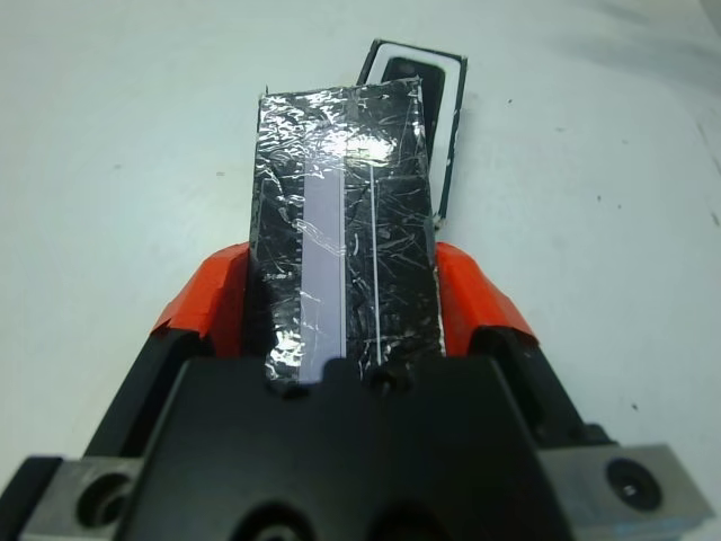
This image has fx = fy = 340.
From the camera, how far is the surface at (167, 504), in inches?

Close to 1.6 inches.

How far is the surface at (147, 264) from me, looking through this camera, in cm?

The surface at (147, 264) sits about 12.8 centimetres away.

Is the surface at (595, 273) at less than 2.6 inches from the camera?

no

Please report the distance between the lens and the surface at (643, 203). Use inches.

About 6.3 inches from the camera.

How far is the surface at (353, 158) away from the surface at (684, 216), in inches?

Looks like 6.6 inches.

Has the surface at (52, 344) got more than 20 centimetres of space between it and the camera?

no

